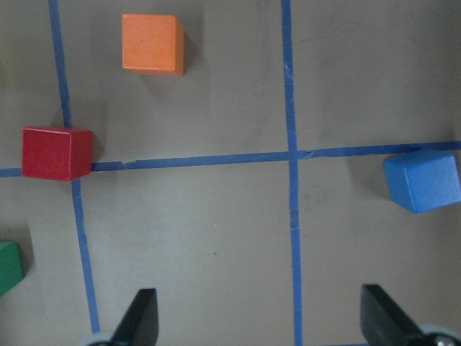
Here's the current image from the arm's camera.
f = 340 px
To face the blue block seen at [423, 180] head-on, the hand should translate 17 centimetres to the right and 3 centimetres up.
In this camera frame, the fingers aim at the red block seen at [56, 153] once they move up.
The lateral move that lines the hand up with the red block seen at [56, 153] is 18 centimetres to the left.
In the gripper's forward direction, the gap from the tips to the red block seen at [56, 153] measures 17 centimetres.
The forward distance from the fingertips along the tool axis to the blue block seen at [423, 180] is 17 centimetres.
